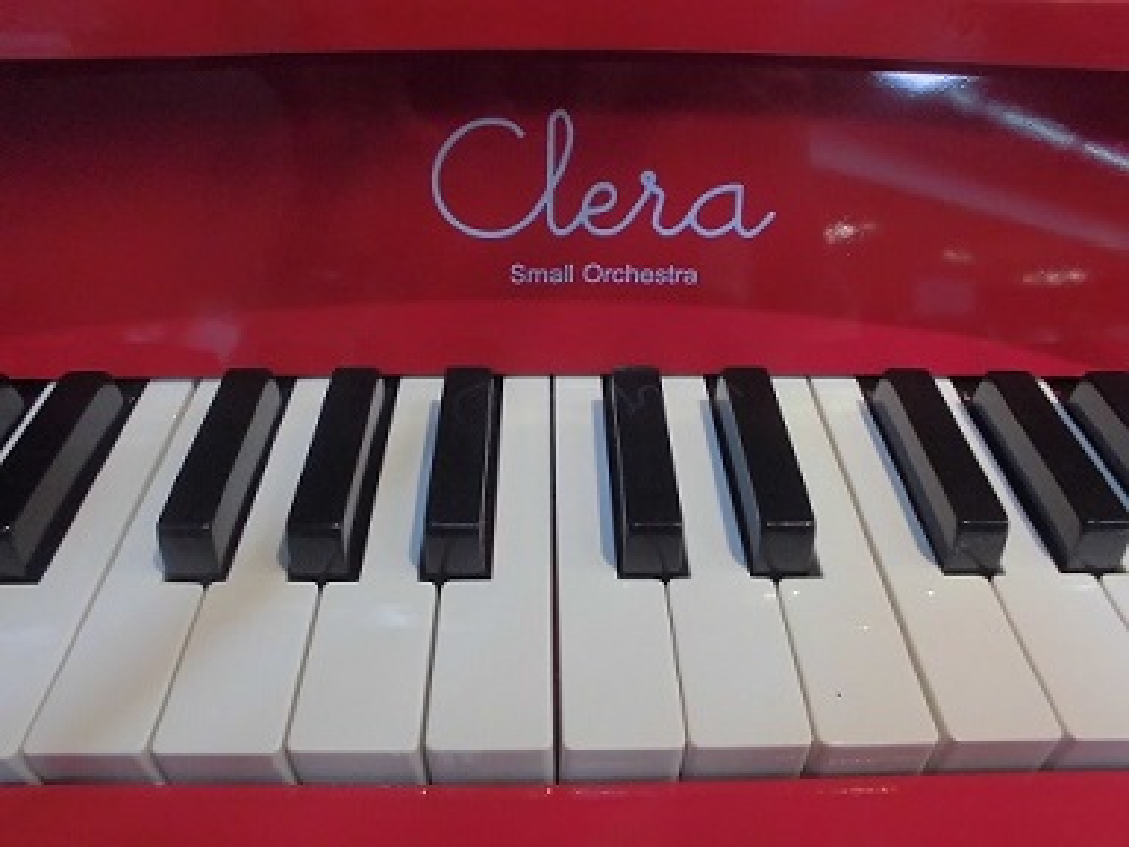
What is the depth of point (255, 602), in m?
0.189
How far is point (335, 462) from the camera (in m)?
0.195
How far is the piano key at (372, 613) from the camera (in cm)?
19.7
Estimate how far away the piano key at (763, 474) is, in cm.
20.4
